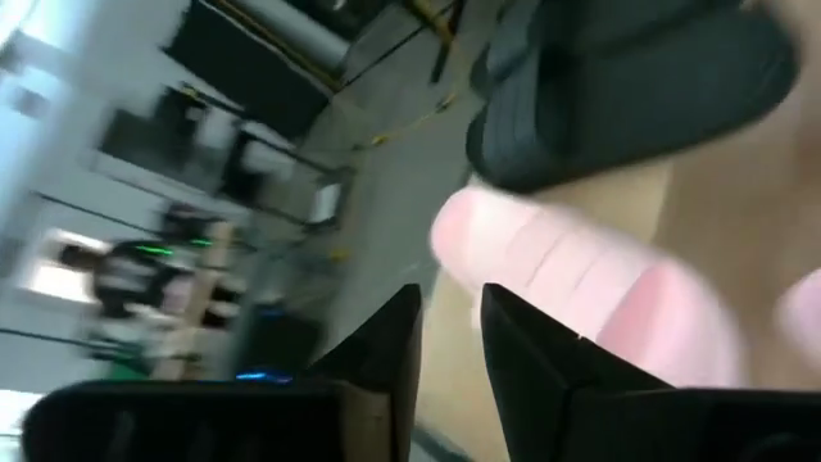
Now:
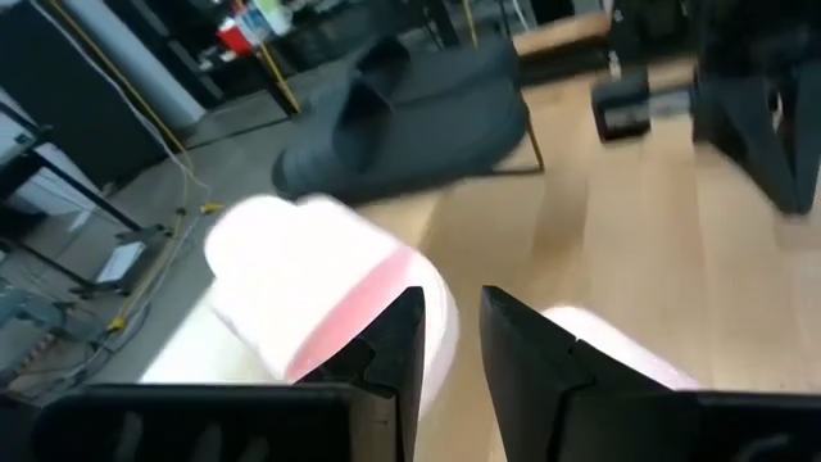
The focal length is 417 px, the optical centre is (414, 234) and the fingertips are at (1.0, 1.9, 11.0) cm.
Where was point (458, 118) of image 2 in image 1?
[686, 66]
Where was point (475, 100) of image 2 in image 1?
[705, 34]
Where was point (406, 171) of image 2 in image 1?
[628, 145]
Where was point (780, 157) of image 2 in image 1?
out of view
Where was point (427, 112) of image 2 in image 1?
[634, 57]
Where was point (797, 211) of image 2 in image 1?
out of view
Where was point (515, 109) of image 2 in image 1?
[780, 50]
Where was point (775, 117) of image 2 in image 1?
out of view
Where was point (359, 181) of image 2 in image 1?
[571, 162]
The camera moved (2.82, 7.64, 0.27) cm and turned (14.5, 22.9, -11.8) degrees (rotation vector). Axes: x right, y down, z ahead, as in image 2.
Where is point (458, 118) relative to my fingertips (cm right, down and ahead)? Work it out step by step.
Same point in image 1: (686, 66)
Lens distortion: small
With the camera's turn undone = (686, 66) rotated by (-14.5, -22.9, 11.8) degrees = (495, 227)
Parallax in y = 227 - 118 = 109 px
Pixels from centre = 227 - 234 = -7 px
Depth = (focal length · move down - pixels from centre · move ahead) / parallax = (417 · 7.64 - (-7) · 0.27) / 109 = (3185.88 - (-1.89)) / 109 = 3187.77 / 109 = 29.2 cm
Right of the camera = (x - centre x) · depth / focal length = (458 - 414) · 29.2 / 417 = 3.1 cm
Down from the camera = (y - centre y) · depth / focal length = (118 - 234) · 29.2 / 417 = -8.1 cm
From the fingertips = (right, down, depth) - fingertips = (3.1, -8.1, 29.2) - (1.0, 1.9, 11.0) = (2.1, -10.0, 18.2) cm
Is that point where the fingertips would close? no
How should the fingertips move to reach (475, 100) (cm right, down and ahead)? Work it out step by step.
Same point in image 1: (705, 34)
Lens distortion: small
With the camera's turn undone = (705, 34) rotated by (-14.5, -22.9, 11.8) degrees = (509, 208)
Parallax in y = 208 - 100 = 108 px
Pixels from centre = 208 - 234 = -26 px
Depth = (focal length · move down - pixels from centre · move ahead) / parallax = (417 · 7.64 - (-26) · 0.27) / 108 = (3185.88 - (-7.02)) / 108 = 3192.9 / 108 = 29.6 cm
Right of the camera = (x - centre x) · depth / focal length = (475 - 414) · 29.6 / 417 = 4.3 cm
Down from the camera = (y - centre y) · depth / focal length = (100 - 234) · 29.6 / 417 = -9.5 cm
From the fingertips = (right, down, depth) - fingertips = (4.3, -9.5, 29.6) - (1.0, 1.9, 11.0) = (3.3, -11.4, 18.6) cm
Is that point where the fingertips would close? no
